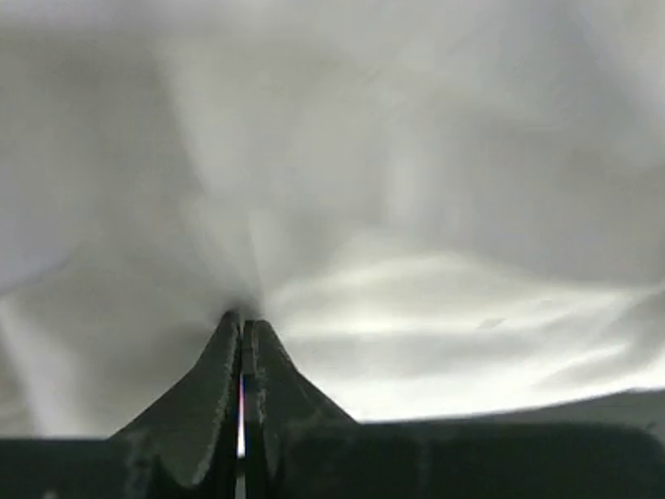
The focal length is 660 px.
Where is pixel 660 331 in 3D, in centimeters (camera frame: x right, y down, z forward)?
(8.6, 2.2, 18.3)

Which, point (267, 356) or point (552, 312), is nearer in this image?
point (267, 356)

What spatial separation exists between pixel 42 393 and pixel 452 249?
0.326 feet

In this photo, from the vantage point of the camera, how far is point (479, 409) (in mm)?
179

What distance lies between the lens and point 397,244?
0.471ft

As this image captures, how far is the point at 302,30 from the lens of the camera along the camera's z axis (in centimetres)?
11.2

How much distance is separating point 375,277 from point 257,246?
2.9 centimetres

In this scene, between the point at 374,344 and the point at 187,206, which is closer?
the point at 187,206

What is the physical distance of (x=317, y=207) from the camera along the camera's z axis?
133 mm

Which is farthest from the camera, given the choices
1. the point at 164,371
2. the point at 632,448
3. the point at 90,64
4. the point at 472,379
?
the point at 472,379

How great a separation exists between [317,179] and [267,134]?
0.014m

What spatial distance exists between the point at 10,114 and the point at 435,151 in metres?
0.080

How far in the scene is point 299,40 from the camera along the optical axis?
113 millimetres

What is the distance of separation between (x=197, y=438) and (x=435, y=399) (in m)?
0.103

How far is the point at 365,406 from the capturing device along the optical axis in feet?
0.549

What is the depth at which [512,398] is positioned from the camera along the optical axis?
0.589ft

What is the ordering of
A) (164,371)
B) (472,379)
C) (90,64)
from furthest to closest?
1. (472,379)
2. (164,371)
3. (90,64)

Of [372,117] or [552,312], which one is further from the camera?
[552,312]

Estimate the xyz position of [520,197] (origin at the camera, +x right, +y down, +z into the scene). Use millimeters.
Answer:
(40, -11, 144)

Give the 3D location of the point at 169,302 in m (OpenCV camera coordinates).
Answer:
(-0.035, 0.011, 0.138)

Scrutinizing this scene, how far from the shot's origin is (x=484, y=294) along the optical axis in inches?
6.15

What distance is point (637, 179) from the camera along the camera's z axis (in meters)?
0.149

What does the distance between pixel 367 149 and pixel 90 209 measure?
2.13 inches
